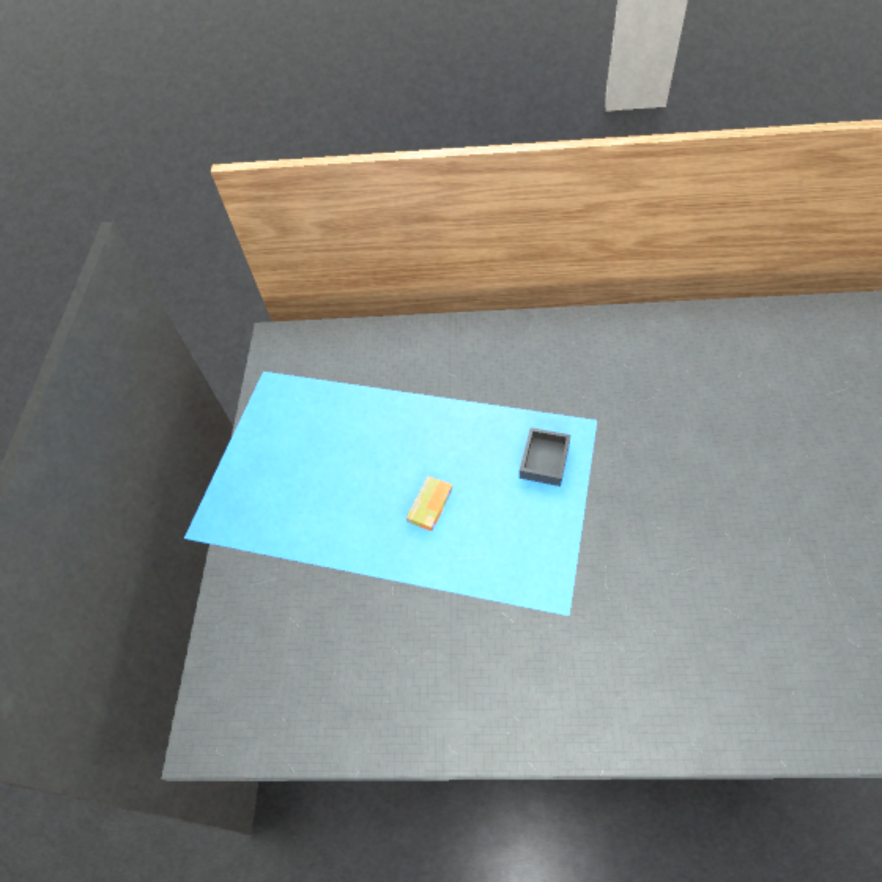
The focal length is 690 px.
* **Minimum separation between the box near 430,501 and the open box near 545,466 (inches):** 4
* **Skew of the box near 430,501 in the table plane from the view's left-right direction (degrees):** 66
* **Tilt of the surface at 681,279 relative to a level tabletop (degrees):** 90
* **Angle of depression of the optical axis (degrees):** 57
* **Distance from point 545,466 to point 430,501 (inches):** 8
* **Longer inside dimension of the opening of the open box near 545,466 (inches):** 3
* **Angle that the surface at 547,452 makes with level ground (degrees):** 0
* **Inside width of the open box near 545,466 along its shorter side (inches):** 2
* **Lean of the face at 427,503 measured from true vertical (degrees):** 90
